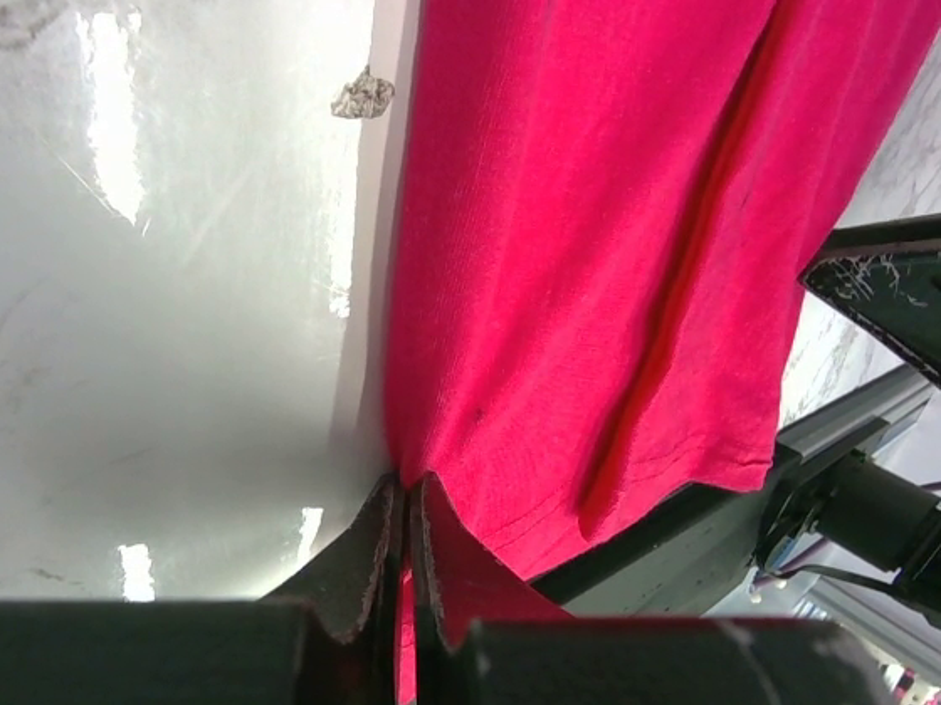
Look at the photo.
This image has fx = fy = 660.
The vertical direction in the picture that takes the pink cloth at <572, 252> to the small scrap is up.
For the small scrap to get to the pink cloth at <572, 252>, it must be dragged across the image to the right.
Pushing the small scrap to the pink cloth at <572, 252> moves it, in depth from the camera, farther
